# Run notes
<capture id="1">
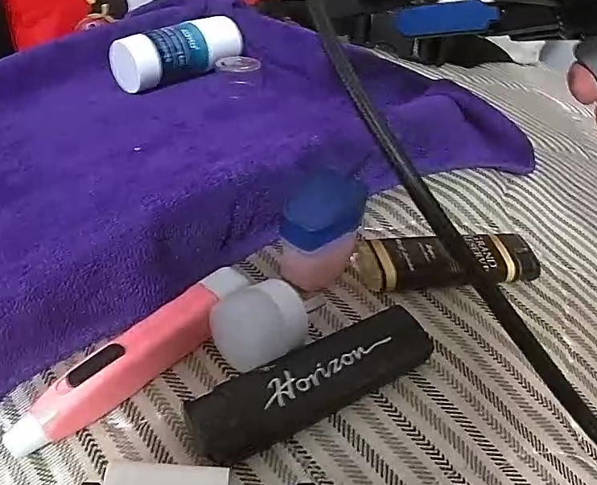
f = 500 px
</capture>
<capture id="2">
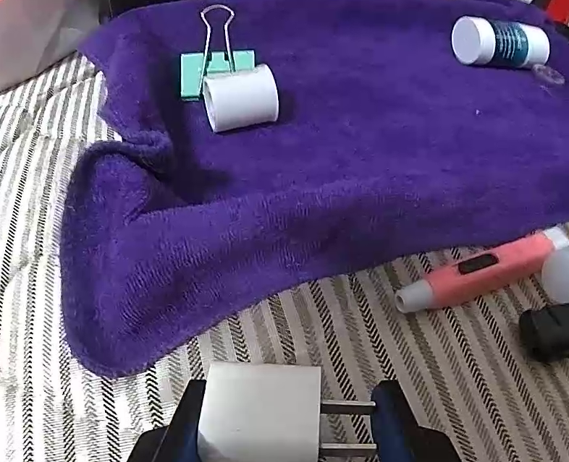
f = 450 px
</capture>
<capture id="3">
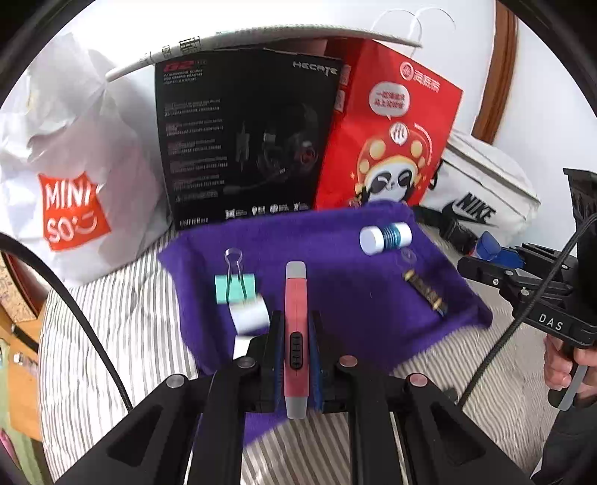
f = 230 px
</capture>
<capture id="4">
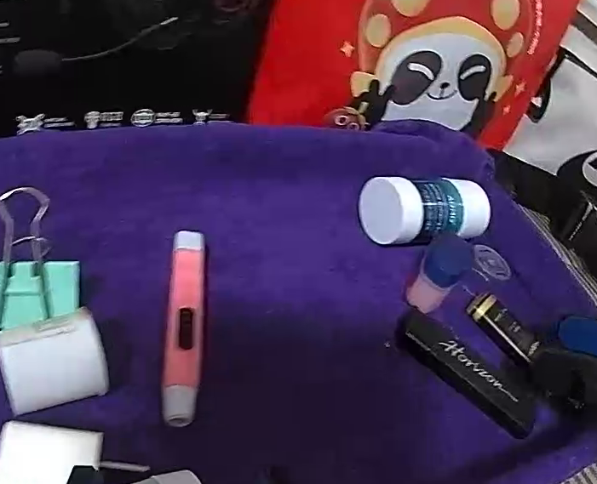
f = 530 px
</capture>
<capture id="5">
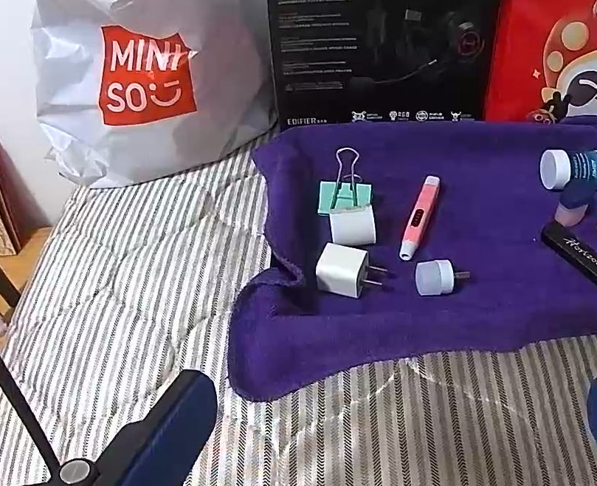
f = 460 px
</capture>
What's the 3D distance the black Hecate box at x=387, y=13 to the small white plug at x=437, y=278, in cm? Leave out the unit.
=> 23.6
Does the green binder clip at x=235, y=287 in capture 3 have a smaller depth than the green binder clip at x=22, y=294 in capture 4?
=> no
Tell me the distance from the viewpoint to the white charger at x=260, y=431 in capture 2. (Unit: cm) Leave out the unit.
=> 9.4
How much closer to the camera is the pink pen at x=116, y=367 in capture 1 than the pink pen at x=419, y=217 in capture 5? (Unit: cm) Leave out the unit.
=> 20.0
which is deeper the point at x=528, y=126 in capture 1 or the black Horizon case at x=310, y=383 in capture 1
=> point at x=528, y=126 in capture 1
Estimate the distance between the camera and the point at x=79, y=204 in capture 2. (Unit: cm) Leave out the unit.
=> 13.3
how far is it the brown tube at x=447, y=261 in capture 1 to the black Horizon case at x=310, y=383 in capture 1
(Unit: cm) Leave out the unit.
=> 7.9
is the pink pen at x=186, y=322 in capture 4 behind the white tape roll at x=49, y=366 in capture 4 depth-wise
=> yes
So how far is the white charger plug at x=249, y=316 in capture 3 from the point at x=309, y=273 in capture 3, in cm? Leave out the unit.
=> 9.9
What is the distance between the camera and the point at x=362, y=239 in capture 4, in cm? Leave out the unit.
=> 28.0
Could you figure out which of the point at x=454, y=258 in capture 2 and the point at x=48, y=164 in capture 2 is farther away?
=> point at x=48, y=164 in capture 2
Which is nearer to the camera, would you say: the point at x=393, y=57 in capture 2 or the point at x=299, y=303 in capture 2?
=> point at x=299, y=303 in capture 2
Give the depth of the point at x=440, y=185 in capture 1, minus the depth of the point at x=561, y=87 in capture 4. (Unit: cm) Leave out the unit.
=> -14.8
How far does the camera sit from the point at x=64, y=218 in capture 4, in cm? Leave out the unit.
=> 21.6
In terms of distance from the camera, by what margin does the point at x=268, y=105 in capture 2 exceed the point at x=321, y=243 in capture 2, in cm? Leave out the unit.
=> 5.4
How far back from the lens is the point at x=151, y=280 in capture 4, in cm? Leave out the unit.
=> 21.0
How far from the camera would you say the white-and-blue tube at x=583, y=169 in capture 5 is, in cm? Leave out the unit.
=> 32.6
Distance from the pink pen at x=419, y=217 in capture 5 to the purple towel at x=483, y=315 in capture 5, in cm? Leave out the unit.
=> 10.4
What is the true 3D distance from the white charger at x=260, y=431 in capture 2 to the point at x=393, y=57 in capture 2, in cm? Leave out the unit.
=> 26.4
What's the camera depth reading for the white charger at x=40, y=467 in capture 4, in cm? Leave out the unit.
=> 11.6
